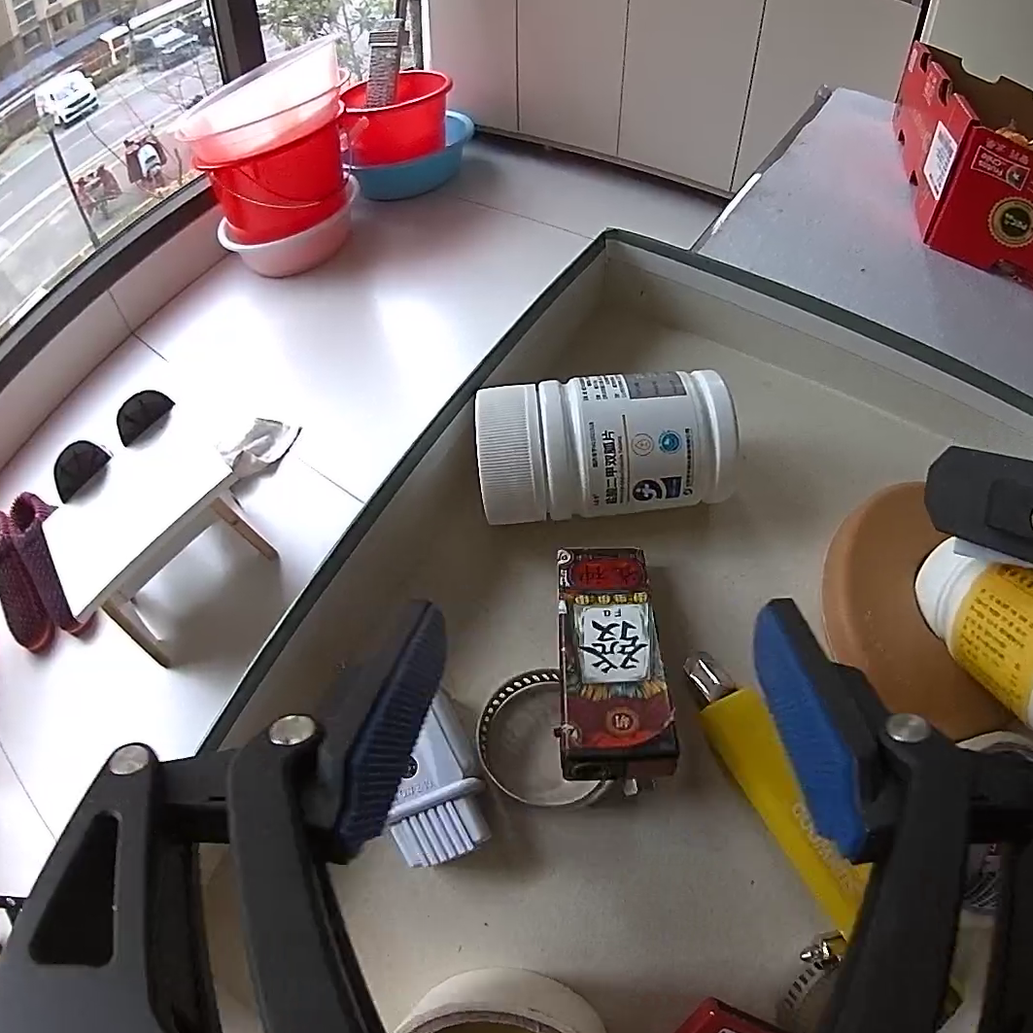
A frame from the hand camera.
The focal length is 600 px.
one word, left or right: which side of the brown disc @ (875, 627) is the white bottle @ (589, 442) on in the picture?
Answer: Left.
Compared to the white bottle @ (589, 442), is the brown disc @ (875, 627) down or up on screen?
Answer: Down.
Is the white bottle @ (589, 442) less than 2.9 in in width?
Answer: Yes.
